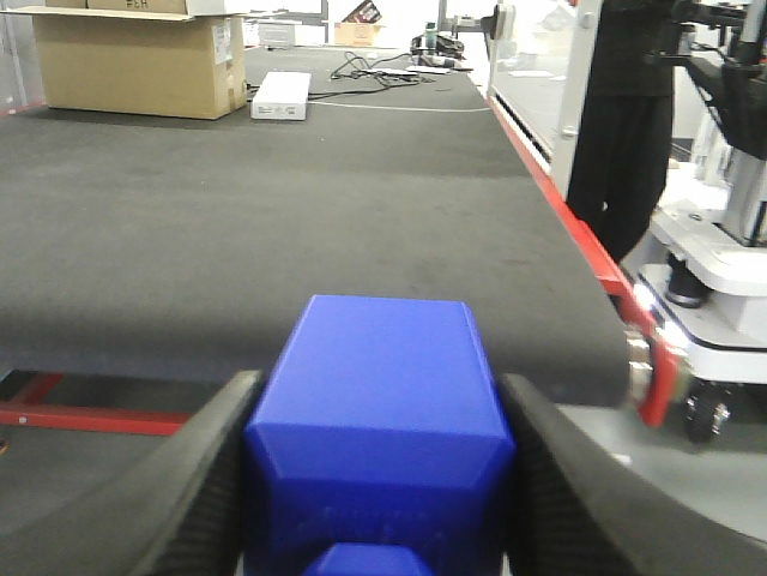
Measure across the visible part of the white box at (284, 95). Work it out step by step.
True size: about 14.1 cm
Endpoints: (255, 94), (306, 96)
Apparent size = sqrt((306 - 255)^2 + (96 - 94)^2) = 51 px
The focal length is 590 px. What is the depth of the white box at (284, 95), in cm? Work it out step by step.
Depth = focal length * true size / apparent size = 590 * 14.1 / 51 = 163.1 cm
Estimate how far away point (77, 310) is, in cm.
65.1
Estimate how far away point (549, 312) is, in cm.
66.8
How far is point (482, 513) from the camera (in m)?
0.093
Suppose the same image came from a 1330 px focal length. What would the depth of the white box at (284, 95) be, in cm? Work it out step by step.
Depth = focal length * true size / apparent size = 1330 * 14.1 / 51 = 367.7 cm
